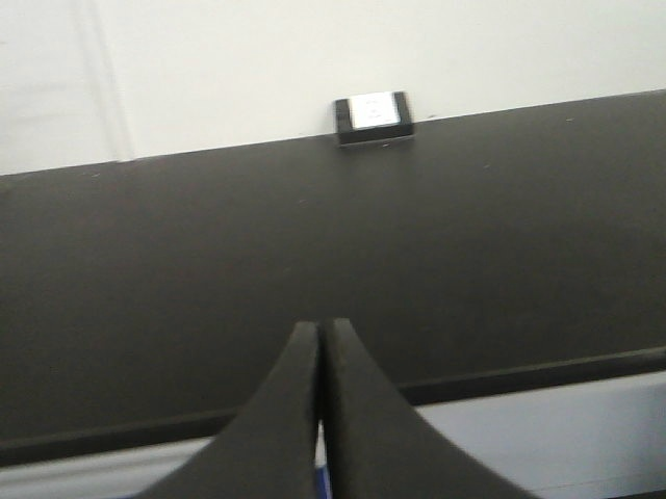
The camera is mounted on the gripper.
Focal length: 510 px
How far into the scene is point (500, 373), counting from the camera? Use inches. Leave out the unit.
15.9

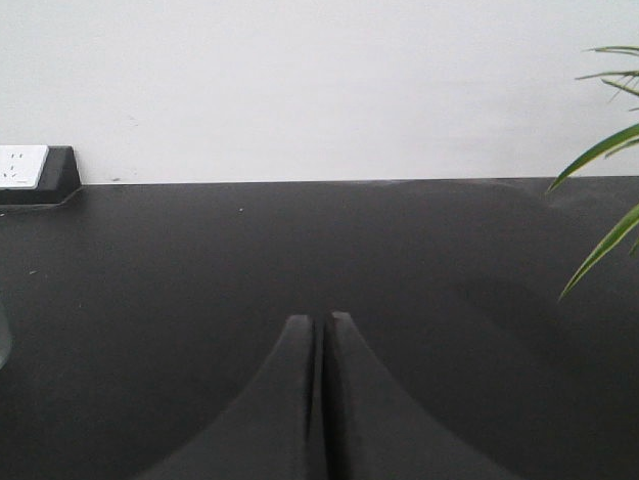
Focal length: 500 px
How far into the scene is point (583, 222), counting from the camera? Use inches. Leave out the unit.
29.7

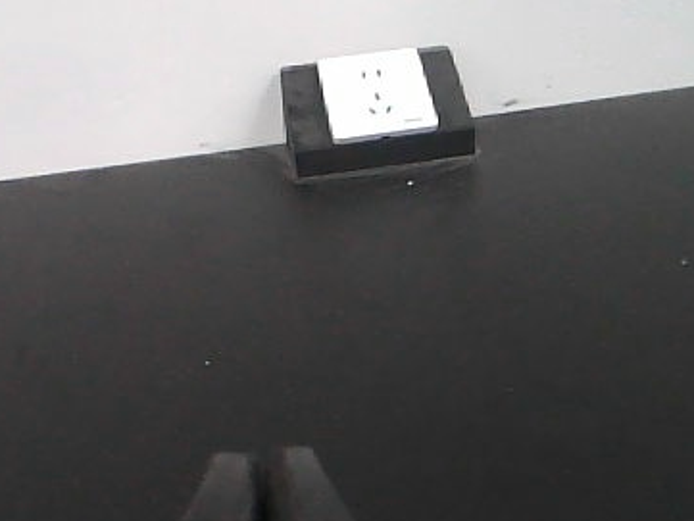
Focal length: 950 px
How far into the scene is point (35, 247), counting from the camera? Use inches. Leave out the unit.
27.1

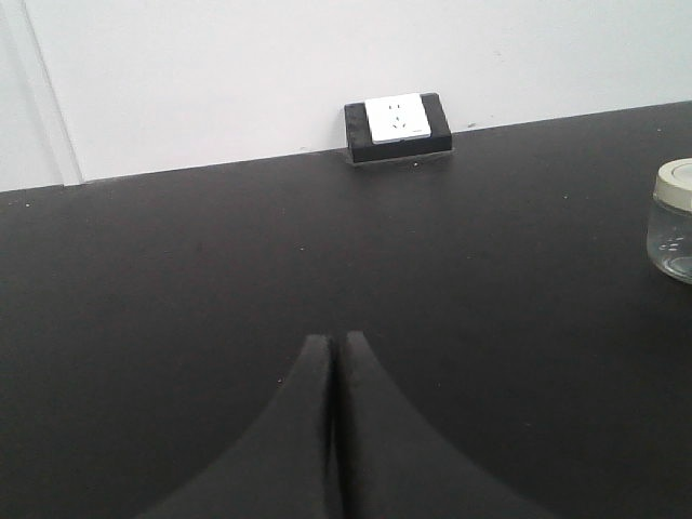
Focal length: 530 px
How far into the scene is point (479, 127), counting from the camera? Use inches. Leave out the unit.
34.3

